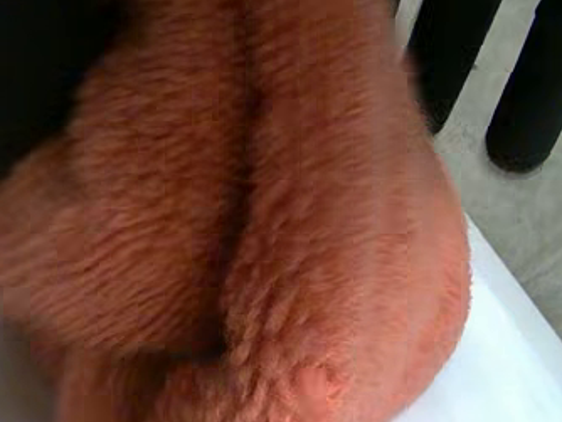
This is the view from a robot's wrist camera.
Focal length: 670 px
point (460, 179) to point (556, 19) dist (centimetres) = 58.8
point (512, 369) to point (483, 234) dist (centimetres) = 30.5
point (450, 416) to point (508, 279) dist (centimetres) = 36.3
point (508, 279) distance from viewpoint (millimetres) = 592
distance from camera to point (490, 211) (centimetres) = 66.4
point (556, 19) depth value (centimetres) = 11.6
